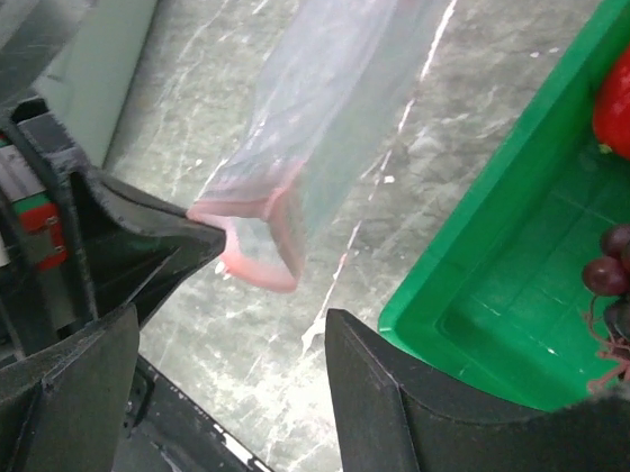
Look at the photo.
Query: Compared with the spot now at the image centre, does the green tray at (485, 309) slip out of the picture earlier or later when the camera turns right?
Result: later
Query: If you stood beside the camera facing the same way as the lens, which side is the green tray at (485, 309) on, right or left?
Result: right
